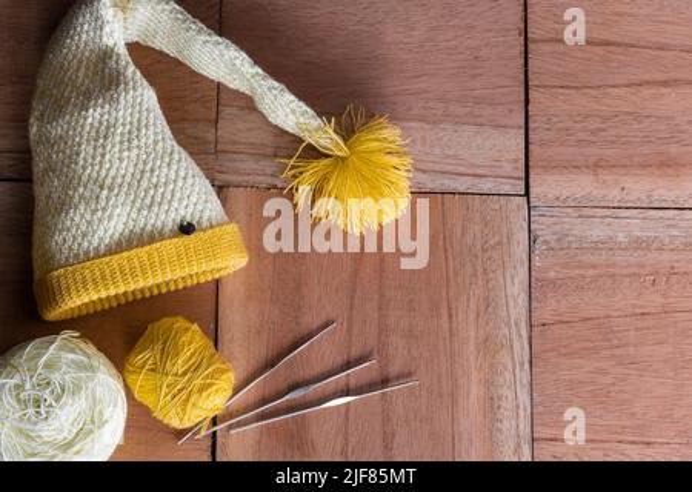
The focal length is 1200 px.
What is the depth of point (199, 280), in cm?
82.3
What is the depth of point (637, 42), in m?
0.89
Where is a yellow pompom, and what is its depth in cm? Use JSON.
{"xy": [352, 172], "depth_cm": 82.8}
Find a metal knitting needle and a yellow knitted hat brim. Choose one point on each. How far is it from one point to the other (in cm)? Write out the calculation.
Metal knitting needle: at (323, 406), depth: about 83.9 cm
Yellow knitted hat brim: at (140, 272), depth: about 78.0 cm
Difference across the image: about 15.1 cm
Depth difference = 83.9 - 78.0 = 5.9 cm
Straight-line distance = sqrt(difference across the image^2 + depth difference^2) = sqrt(15.1^2 + 5.9^2) = 16.2 cm
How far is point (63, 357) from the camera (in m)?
0.76
